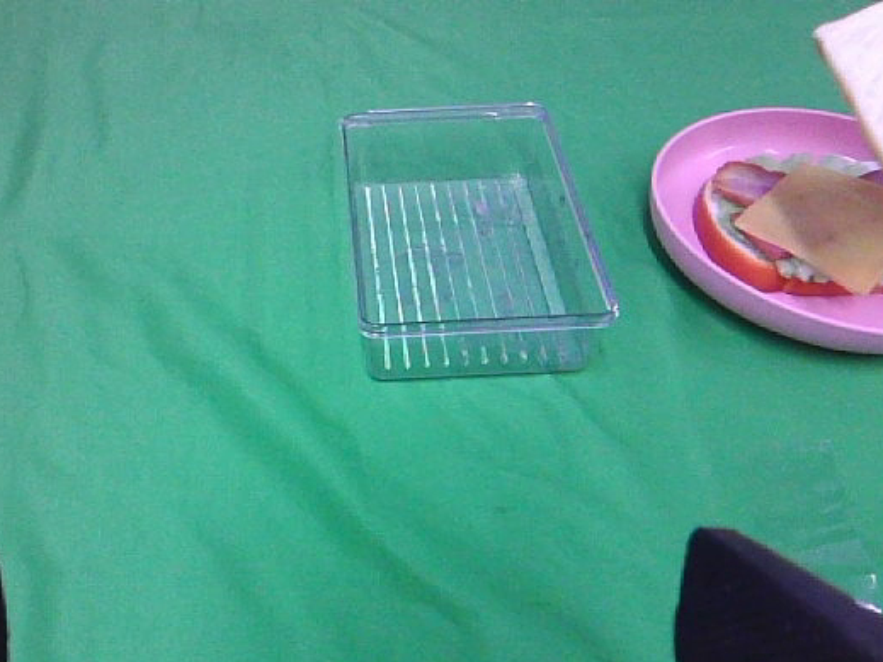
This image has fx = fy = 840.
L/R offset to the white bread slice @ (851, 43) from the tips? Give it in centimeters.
It's 25.3 centimeters right.
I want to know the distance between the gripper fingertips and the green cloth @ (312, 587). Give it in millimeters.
roughly 272 millimeters
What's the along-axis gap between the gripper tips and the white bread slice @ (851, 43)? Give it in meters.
0.336 meters or so.
